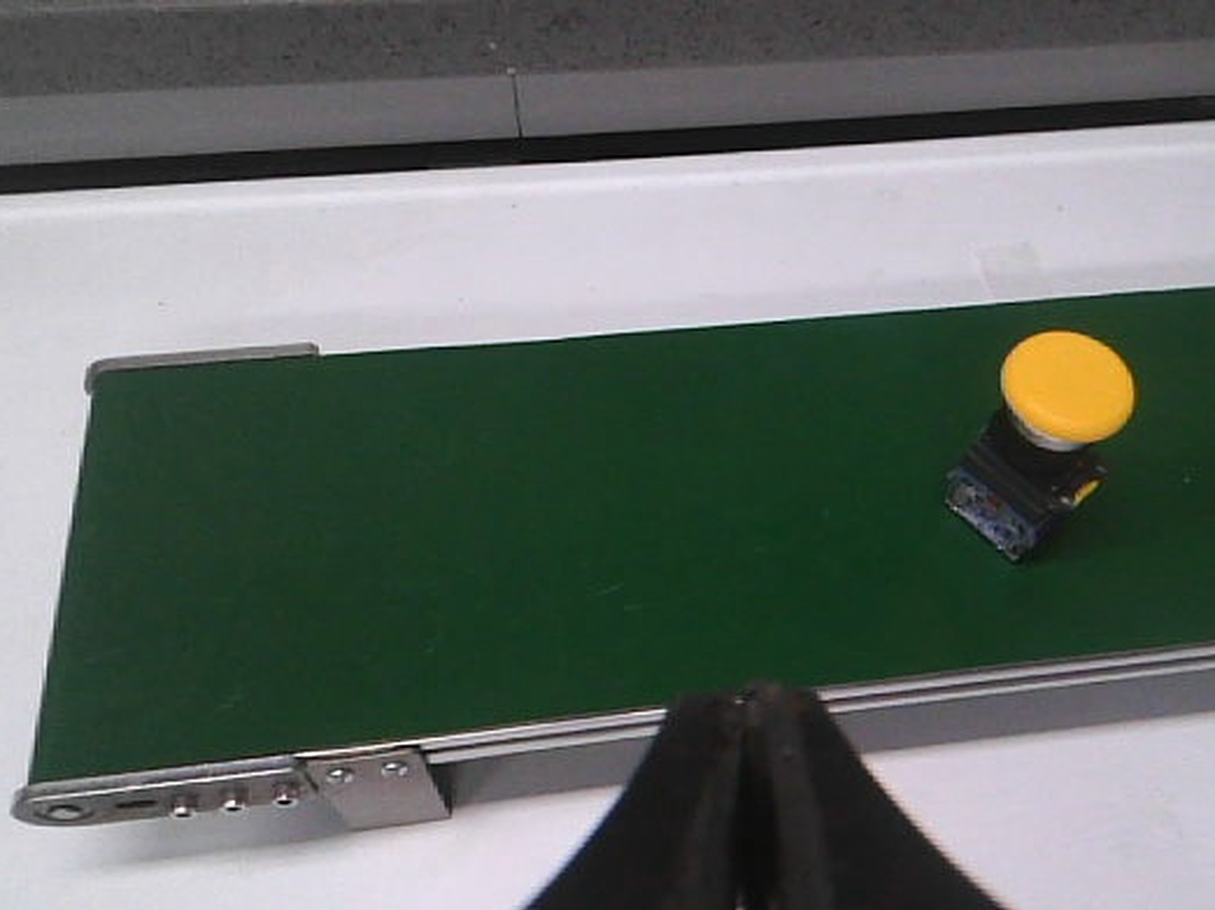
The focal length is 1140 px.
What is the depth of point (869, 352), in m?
0.426
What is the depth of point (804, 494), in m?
0.392
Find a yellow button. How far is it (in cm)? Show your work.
Location: (1069, 385)
Edge pixels: (1002, 370), (1133, 402)
Apparent size = sqrt((1133 - 1002)^2 + (402 - 370)^2) = 135 px
Real size ≈ 3.7 cm
Depth = focal length * real size / apparent size = 1140 * 3.7 / 135 = 31.2 cm
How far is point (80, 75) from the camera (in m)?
0.475
